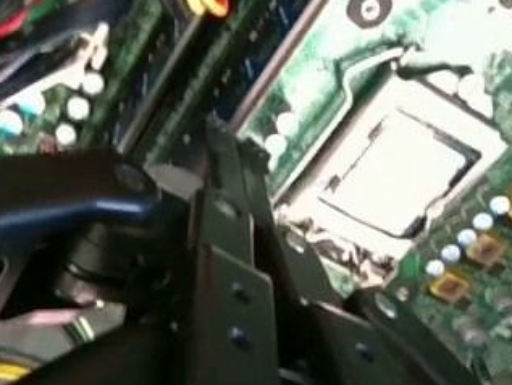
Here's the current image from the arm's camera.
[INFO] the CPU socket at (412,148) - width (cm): 5.5
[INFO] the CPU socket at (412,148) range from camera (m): 0.188
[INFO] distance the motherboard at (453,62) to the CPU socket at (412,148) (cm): 2.6
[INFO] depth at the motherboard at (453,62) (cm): 17.8
